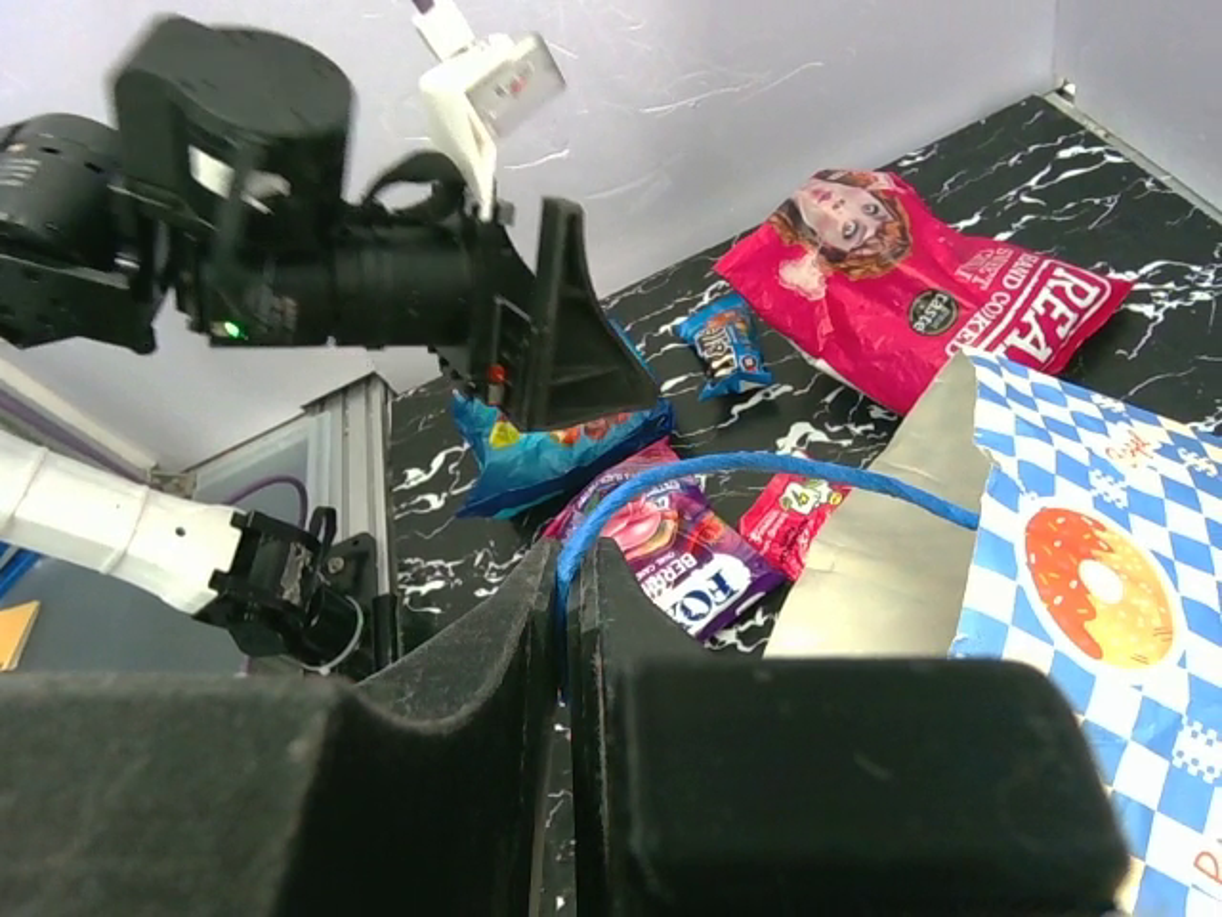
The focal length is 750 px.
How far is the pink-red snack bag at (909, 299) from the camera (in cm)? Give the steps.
Actual span ≈ 22.9 cm
Edges: (756, 229), (1061, 369)
Apparent span = √((1061 - 756)² + (369 - 229)²) = 336 px
Depth = focal length × actual span / apparent span = 750 × 22.9 / 336 = 51.1 cm
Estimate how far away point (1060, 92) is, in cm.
69.3
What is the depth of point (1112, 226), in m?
0.58
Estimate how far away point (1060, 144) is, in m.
0.65
